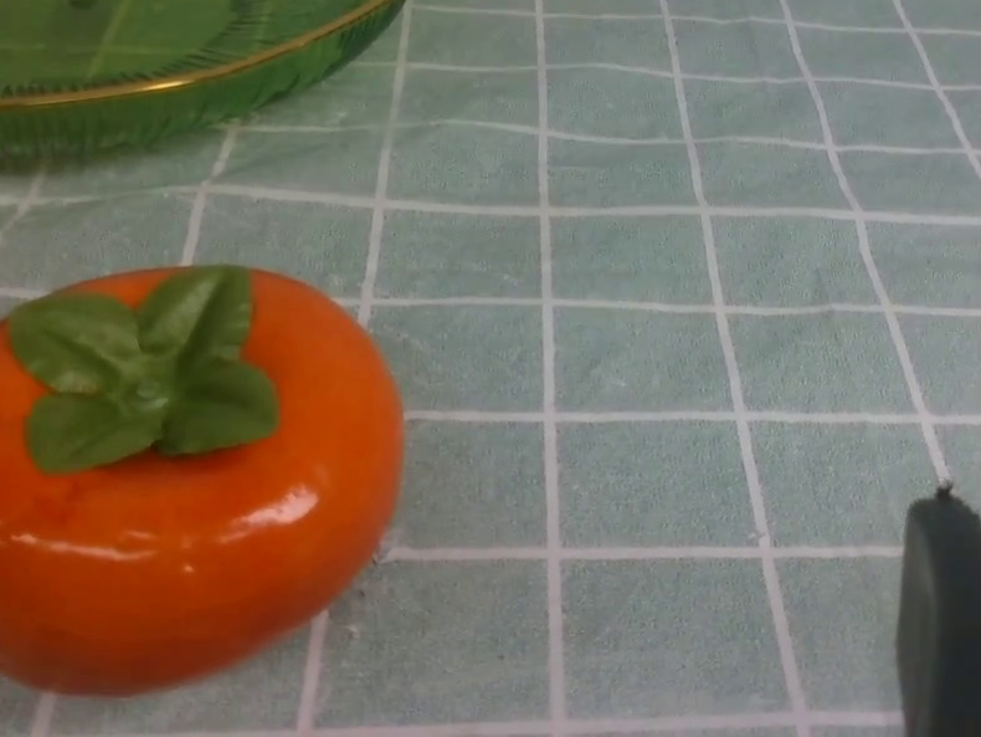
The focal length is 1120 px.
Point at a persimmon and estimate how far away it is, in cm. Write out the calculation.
Location: (145, 449)
Opposite edges: (75, 286), (217, 670)
Apparent size = sqrt((217 - 75)^2 + (670 - 286)^2) = 409 px
True size: about 7.6 cm
Distance from the camera = focal length * true size / apparent size = 1120 * 7.6 / 409 = 20.8 cm
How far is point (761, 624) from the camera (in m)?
0.24
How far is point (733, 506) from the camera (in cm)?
26.2
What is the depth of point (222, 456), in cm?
19.4
